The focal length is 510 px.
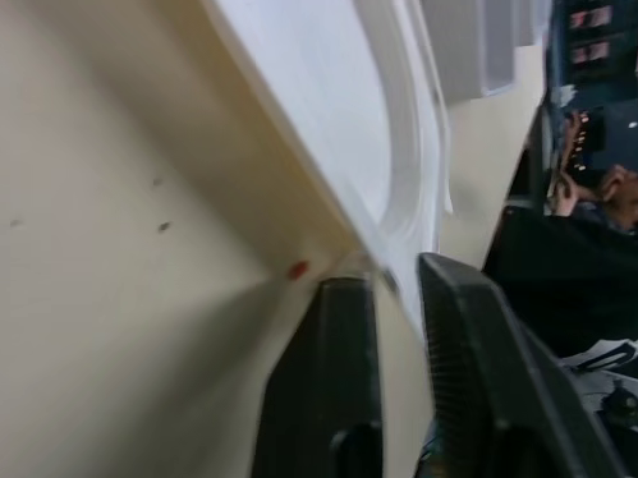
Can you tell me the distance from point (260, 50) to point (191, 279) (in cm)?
3.7

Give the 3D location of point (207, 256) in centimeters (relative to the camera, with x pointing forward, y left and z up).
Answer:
(8.0, 1.8, -0.3)

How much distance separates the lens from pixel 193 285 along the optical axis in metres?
0.078

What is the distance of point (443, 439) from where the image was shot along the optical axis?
77 mm

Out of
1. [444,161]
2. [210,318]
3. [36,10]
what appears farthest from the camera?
[444,161]

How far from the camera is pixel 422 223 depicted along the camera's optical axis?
0.147m

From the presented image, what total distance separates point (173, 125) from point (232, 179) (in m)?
0.013

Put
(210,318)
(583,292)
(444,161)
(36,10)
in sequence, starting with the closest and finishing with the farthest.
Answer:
(36,10) → (210,318) → (444,161) → (583,292)

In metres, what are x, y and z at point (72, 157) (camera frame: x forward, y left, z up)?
(0.062, 0.030, 0.010)

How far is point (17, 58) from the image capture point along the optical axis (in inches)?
2.21

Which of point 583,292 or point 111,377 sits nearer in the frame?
point 111,377

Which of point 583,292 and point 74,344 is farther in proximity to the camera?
point 583,292

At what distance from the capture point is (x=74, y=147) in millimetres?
62

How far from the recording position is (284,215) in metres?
0.092

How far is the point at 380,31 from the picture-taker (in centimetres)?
13.8

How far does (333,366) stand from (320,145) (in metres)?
0.044

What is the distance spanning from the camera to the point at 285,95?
0.276ft

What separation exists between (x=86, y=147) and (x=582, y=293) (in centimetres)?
95.3

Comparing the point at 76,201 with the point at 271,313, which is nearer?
the point at 76,201

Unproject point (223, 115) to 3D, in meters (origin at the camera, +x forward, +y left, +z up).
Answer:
(0.078, 0.015, 0.019)

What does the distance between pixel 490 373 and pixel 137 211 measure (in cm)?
5.2

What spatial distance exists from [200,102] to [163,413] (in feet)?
0.152

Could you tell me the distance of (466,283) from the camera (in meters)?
0.079
